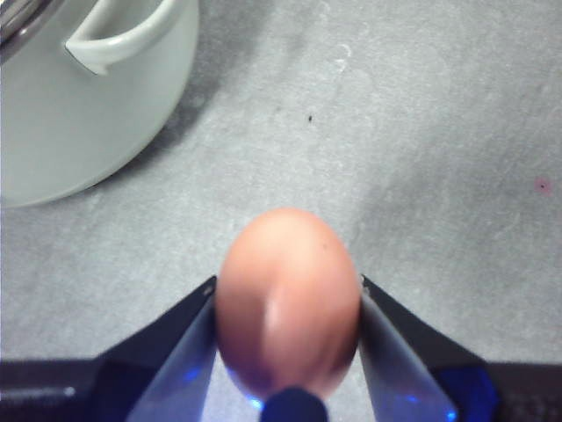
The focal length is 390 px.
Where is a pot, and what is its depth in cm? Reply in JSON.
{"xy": [97, 70], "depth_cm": 19.0}
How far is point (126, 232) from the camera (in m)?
0.281
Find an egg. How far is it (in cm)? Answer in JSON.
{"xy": [287, 294], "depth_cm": 10.7}
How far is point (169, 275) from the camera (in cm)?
27.2
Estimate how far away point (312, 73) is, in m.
0.292
